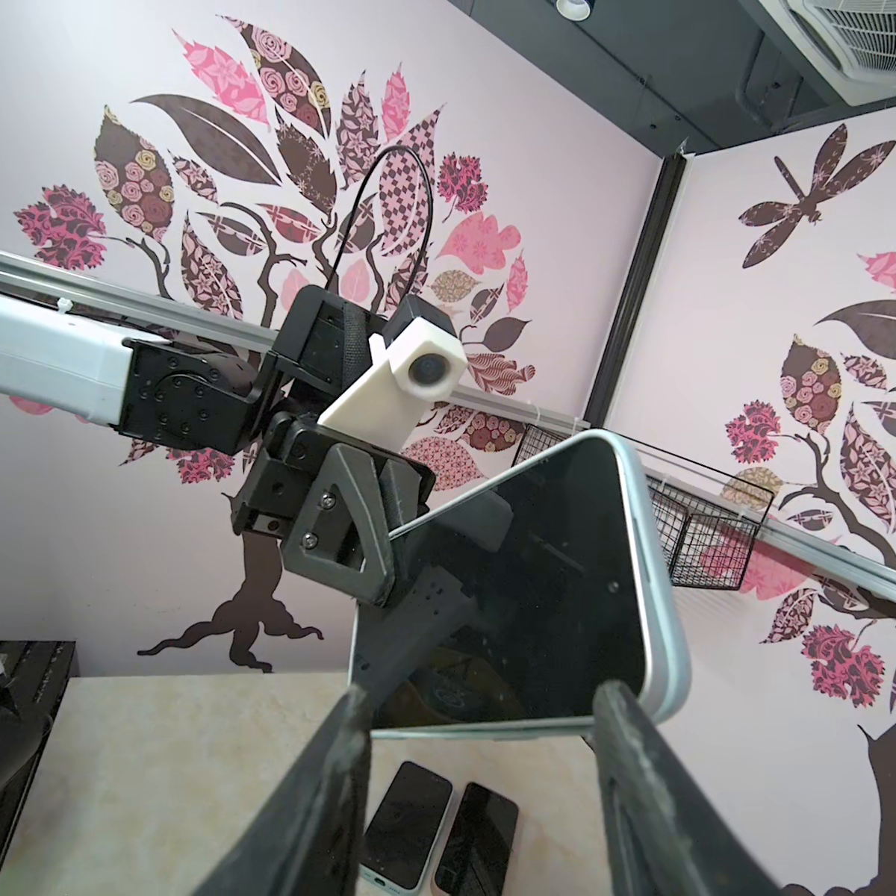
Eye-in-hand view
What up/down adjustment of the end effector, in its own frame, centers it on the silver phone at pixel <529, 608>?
2.2 centimeters down.
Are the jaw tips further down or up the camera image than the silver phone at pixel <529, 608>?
Down.
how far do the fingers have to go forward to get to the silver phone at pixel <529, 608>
4.9 centimeters.
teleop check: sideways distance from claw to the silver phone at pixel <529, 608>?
1.2 centimeters to the right.
